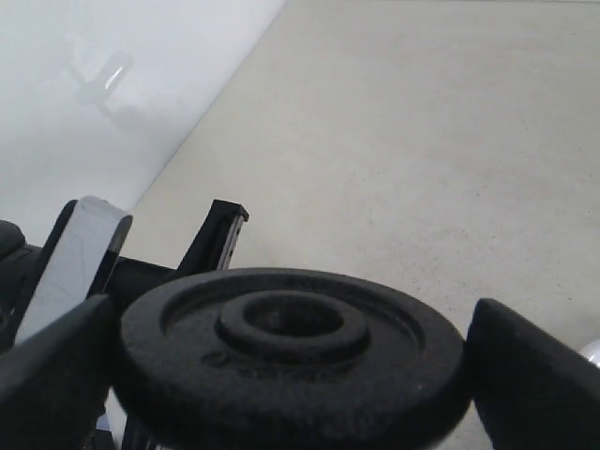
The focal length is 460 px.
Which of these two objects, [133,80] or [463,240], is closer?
[463,240]

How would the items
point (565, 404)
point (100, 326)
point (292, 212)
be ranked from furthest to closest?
point (292, 212) → point (100, 326) → point (565, 404)

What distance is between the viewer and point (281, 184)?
2.073 ft

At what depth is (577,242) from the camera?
0.343 m

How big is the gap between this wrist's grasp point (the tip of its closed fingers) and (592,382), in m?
0.065

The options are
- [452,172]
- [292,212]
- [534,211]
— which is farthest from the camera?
[292,212]

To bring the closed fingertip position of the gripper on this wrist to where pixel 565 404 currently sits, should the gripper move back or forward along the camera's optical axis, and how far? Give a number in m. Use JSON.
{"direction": "back", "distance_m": 0.041}

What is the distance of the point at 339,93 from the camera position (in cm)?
65.6

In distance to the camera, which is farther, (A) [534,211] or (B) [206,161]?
(B) [206,161]

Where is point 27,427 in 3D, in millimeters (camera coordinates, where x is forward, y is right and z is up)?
(81, -47, -39)

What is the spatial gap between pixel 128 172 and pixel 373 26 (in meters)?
0.497

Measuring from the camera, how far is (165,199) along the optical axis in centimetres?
85.0

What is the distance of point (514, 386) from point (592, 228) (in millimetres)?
299

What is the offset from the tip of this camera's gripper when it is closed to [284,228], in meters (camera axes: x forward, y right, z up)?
(0.458, -0.017, 0.002)

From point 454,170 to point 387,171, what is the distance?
80 millimetres

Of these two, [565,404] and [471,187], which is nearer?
[565,404]

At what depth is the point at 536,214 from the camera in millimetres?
375

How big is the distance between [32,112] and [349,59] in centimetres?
49.7

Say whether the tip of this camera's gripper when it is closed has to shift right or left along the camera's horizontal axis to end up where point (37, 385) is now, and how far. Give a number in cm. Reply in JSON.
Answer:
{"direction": "left", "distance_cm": 4.6}

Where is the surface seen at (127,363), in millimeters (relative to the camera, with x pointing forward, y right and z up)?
(96, -35, -33)

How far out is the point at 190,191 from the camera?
80.1 cm

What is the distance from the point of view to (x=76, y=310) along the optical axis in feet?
0.347

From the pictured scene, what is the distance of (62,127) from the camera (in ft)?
2.485

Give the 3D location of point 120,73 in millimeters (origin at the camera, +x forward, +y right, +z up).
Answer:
(779, -298, 220)

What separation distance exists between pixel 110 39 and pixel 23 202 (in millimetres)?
302

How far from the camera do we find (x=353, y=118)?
603 mm

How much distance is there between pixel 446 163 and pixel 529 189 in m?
0.090
